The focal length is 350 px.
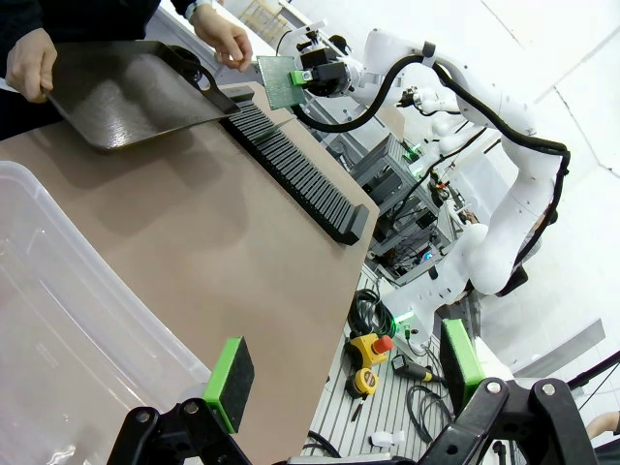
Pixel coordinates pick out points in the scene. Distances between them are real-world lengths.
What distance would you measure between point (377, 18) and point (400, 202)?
6.894 feet

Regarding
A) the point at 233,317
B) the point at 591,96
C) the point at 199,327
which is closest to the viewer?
the point at 199,327

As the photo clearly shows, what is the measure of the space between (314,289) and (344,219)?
0.902 ft

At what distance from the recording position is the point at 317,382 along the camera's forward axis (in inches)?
20.20

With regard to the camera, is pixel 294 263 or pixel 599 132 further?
pixel 599 132

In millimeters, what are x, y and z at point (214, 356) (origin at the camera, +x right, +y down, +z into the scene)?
(-121, 152, 418)

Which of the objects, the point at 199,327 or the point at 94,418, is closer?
the point at 94,418

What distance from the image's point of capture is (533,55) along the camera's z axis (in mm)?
2884

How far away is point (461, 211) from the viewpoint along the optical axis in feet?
9.283

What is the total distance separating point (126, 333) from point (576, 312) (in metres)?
3.172

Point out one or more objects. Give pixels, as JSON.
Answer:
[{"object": "clear tub", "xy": [58, 320]}]

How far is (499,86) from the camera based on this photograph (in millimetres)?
576

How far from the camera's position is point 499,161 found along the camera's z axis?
3.327 meters

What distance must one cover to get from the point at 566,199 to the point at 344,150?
106.39 inches

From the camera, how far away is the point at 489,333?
10.437 ft

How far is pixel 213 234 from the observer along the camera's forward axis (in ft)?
1.811

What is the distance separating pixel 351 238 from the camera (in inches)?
32.24

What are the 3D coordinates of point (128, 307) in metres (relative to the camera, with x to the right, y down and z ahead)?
(-0.161, 0.062, 0.280)
